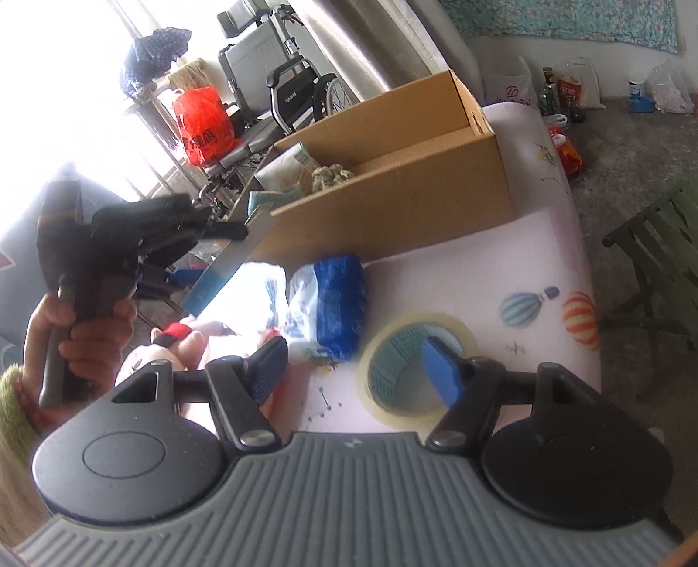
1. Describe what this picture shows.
A gripper faces a cluttered table indoors, while a person's hand holds a black device with a pistol-style handle and a wheelchair stands in the background.
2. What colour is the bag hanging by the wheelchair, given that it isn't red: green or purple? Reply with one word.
Red
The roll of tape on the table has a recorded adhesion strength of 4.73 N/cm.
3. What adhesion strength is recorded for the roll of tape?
4.73 N/cm
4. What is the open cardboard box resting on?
The cardboard box is on a table with a pale pink cover.
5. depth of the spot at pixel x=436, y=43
0.722 m
